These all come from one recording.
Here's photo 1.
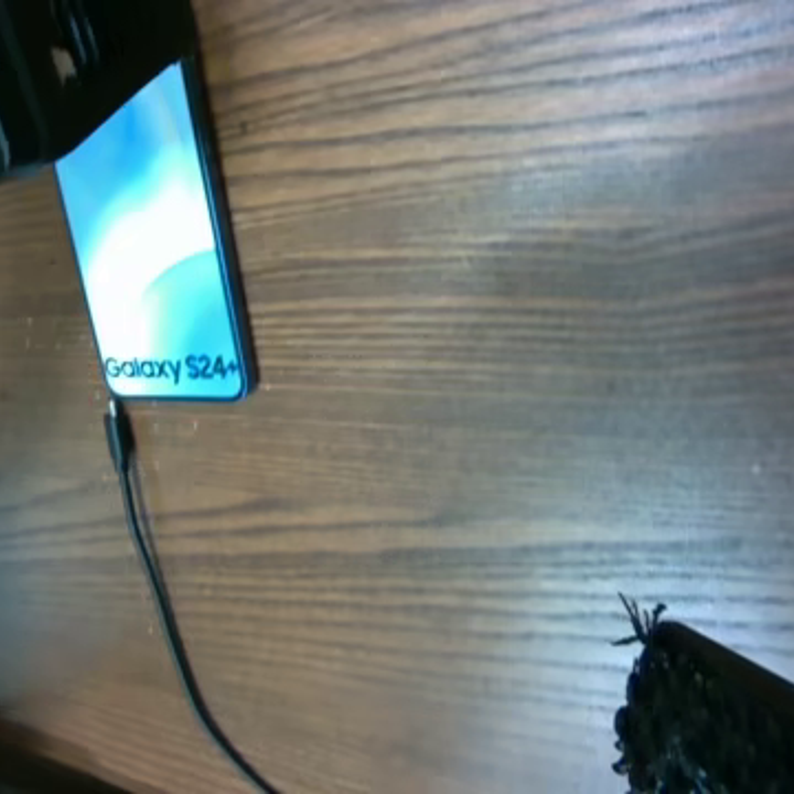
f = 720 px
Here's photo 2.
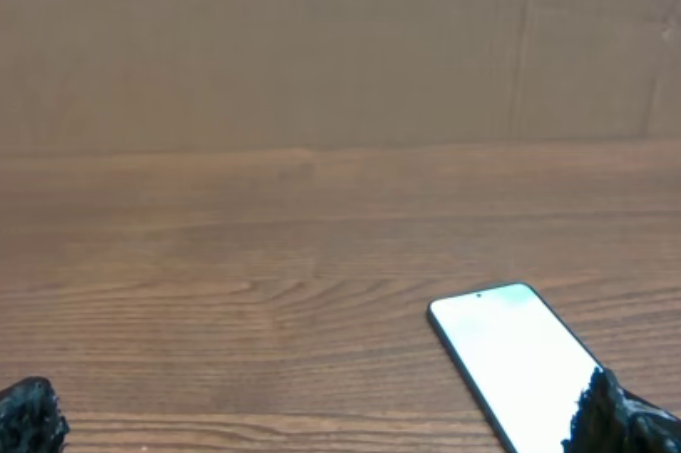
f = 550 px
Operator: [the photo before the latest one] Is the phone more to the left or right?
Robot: Left.
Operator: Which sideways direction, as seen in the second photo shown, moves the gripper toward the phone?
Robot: Right.
